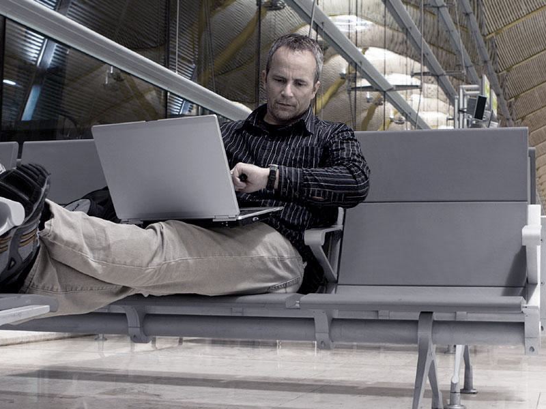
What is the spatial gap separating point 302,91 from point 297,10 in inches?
272

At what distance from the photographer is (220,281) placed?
249 centimetres

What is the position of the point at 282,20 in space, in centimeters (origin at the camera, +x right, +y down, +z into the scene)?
(11, -211, 916)

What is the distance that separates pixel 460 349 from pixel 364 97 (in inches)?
377

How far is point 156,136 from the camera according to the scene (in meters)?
2.39

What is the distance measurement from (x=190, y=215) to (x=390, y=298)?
65cm

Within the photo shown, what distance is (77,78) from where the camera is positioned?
580 centimetres

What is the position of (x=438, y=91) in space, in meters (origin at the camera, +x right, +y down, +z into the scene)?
(3.54, -2.43, 16.95)

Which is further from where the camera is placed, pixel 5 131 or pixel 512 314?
pixel 5 131

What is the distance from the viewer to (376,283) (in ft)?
9.92

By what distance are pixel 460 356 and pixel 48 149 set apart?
2004 millimetres

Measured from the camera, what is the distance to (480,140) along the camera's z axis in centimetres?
298

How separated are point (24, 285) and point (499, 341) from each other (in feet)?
4.51

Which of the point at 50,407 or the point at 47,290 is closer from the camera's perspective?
the point at 47,290

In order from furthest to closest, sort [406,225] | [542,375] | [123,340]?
[123,340] → [542,375] → [406,225]

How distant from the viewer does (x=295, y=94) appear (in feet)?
9.51

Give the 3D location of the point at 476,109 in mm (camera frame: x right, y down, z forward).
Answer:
(2644, -1237, 10266)

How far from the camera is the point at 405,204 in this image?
3.07 meters

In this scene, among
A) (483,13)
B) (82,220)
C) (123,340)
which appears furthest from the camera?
(483,13)

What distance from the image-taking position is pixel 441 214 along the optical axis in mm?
3002

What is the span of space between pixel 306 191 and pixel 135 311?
2.34 feet

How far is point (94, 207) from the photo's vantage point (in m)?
2.68

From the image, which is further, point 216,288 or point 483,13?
point 483,13
